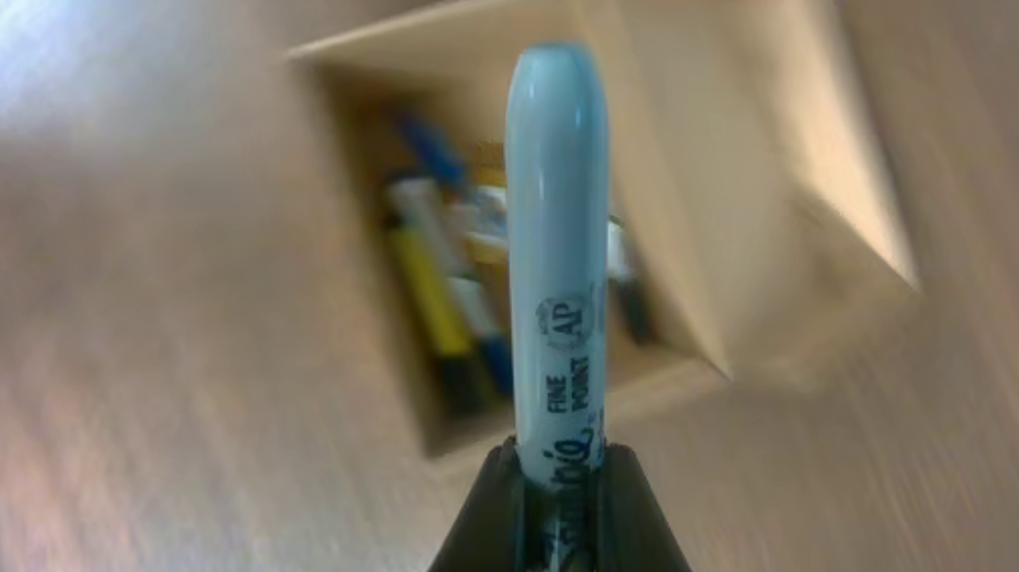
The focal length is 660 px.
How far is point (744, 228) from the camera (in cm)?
32.6
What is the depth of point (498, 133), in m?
0.384
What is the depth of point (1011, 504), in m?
0.401
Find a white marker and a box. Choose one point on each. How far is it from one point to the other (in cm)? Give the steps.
White marker: at (556, 121), depth ≈ 7.2 cm
Box: at (762, 222), depth ≈ 34.0 cm
Offset across the image ≈ 10.3 cm
Depth offset = 34.0 − 7.2 = 26.8 cm
Distance = √(offset across the image² + depth offset²) = √(10.3² + 26.8²) = 28.7 cm
